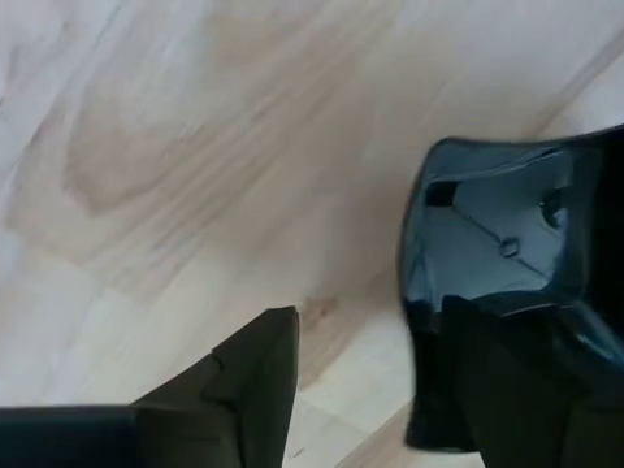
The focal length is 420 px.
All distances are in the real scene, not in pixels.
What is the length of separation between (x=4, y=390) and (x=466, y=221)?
6.24 inches

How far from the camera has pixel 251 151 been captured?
0.12 meters

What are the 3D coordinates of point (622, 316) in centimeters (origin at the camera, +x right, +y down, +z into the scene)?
(8.3, 2.2, 10.9)

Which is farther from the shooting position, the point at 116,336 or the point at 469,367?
the point at 116,336

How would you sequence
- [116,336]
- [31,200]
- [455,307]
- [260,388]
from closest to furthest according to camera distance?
[260,388] < [455,307] < [31,200] < [116,336]

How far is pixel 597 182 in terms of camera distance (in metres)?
0.10

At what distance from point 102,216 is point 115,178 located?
0.01 meters

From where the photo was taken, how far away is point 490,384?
0.256 ft

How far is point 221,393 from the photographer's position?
6.1 centimetres

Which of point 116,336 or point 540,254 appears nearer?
point 540,254

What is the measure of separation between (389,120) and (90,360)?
124mm

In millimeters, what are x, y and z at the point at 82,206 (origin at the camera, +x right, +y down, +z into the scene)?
(-64, -8, 120)

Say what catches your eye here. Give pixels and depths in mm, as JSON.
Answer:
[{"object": "small black dish", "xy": [558, 247], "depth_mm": 110}]

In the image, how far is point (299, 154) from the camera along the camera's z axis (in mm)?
121

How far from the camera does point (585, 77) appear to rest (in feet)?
0.39

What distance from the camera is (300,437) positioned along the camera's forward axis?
0.549ft

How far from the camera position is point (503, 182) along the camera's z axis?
10.8 centimetres
